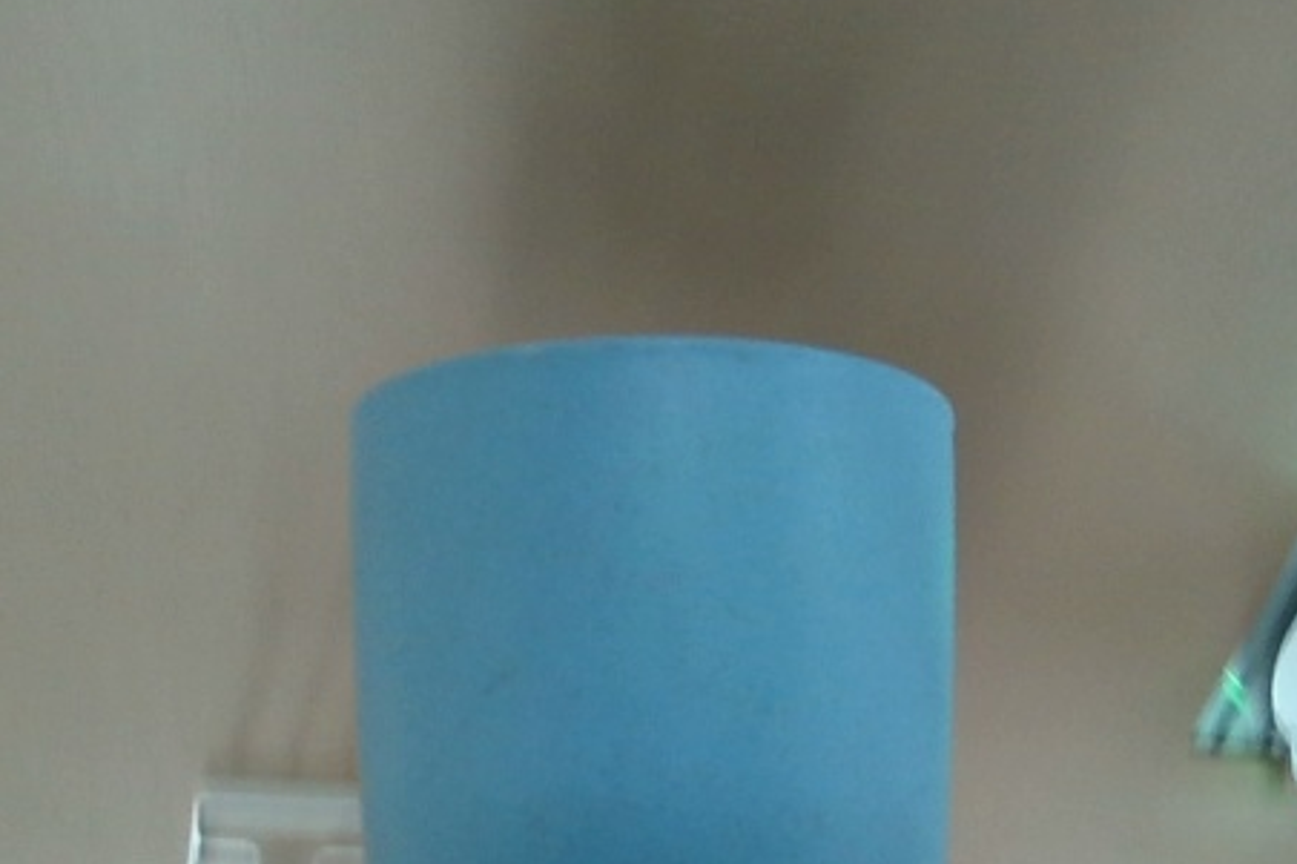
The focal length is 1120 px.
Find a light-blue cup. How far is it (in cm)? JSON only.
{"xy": [655, 564], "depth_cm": 10.3}
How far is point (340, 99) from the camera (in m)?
0.36
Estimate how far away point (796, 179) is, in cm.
41.2
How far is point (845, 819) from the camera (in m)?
0.11
